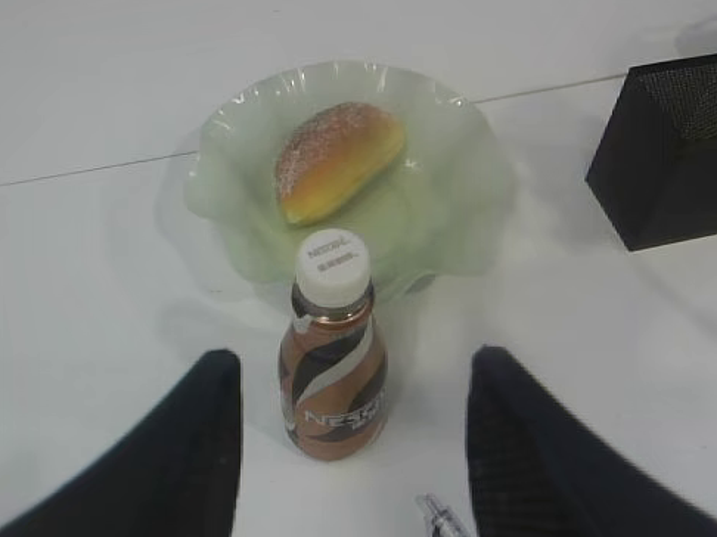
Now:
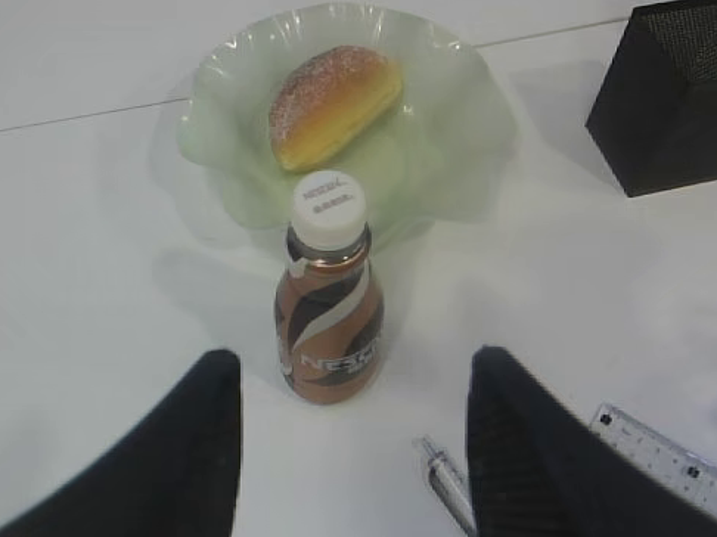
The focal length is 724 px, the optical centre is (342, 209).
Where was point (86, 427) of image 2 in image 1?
hidden
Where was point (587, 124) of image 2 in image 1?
[587, 179]
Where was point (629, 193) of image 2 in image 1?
[630, 248]
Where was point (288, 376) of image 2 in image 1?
[292, 432]
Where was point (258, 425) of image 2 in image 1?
[261, 482]
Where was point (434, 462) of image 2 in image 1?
[438, 521]
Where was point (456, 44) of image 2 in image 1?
[458, 101]
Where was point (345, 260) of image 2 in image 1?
[349, 317]
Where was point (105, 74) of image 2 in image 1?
[114, 128]
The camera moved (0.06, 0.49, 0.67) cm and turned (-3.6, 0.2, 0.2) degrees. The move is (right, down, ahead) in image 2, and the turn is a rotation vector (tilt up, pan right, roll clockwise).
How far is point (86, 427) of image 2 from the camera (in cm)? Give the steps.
Match in image 1: hidden, so can't triangulate
Depth ≈ 40.8 cm
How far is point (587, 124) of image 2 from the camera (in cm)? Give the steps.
Match in image 1: (587, 179)
Lens distortion: small
Corrected for the turn = (587, 179) rotated by (3.6, -0.2, -0.2) degrees = (585, 132)
Shift in y = 132 - 124 = 8 px, too small to triangulate
Depth ≈ 54.2 cm
